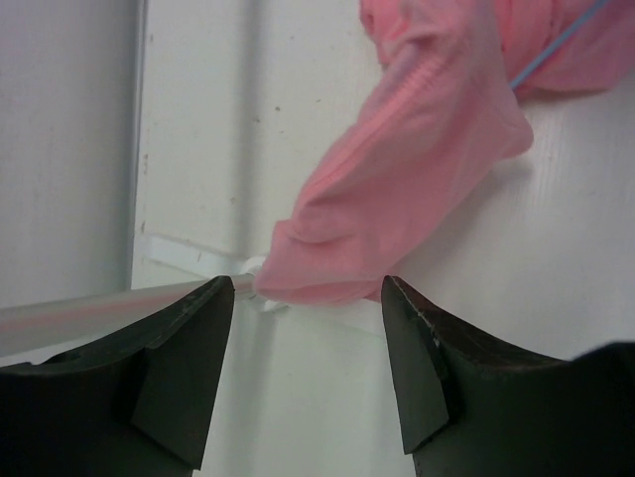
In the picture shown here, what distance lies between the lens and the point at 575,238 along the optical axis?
0.28m

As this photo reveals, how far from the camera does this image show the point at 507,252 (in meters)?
0.30

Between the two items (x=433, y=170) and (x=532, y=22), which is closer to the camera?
(x=433, y=170)

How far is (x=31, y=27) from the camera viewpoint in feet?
1.38

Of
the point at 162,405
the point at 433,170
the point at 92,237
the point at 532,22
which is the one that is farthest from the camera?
the point at 92,237

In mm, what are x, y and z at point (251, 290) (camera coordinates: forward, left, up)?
(357, 63, -43)

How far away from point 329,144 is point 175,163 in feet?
0.67

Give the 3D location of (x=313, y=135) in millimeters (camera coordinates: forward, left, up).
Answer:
(379, 7, 106)

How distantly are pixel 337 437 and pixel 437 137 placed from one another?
315mm

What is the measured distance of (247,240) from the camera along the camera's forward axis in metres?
0.42

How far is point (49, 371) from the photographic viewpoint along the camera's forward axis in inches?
2.42

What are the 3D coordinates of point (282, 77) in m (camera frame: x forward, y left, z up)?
(0.391, 0.038, 0.169)

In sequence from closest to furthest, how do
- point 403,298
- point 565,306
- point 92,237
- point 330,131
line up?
point 403,298
point 565,306
point 330,131
point 92,237

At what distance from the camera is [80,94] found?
0.47 meters

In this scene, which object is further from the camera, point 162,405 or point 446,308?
point 446,308

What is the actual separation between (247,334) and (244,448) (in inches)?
5.24

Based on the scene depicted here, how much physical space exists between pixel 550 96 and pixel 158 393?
1.058ft

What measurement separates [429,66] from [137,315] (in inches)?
8.65

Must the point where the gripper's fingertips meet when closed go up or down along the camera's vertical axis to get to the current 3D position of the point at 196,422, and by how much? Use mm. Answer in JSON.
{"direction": "down", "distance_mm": 35}

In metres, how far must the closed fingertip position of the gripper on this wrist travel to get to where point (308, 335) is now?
0.25

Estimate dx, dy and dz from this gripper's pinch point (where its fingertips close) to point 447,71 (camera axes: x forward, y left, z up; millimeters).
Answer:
(14, -60, 89)

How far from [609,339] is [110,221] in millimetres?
563

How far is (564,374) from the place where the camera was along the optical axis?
0.04 metres

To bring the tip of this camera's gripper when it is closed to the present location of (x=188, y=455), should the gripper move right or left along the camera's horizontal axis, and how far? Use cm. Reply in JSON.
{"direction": "left", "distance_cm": 2.9}

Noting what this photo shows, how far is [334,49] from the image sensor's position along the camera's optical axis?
0.36m

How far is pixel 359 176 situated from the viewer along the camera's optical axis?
0.18 meters

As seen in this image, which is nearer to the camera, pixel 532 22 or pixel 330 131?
pixel 532 22
